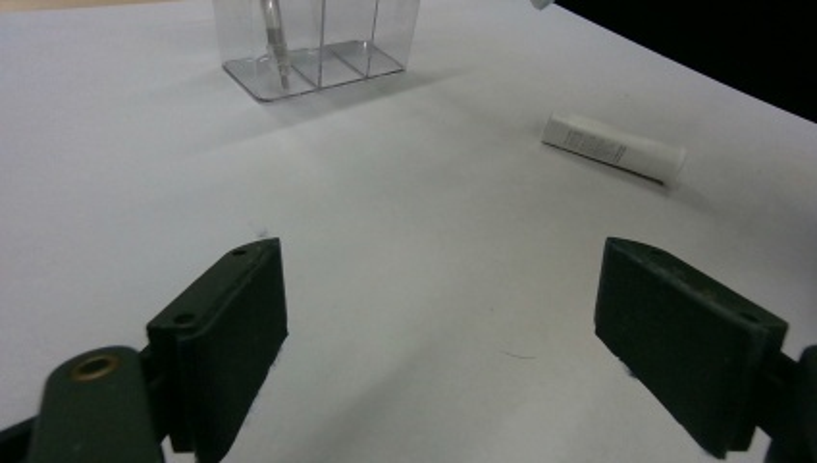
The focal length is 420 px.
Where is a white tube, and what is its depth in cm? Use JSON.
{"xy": [582, 136], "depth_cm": 28.0}
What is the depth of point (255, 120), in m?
0.250
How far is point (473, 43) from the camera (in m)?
0.402
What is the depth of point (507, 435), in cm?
14.7
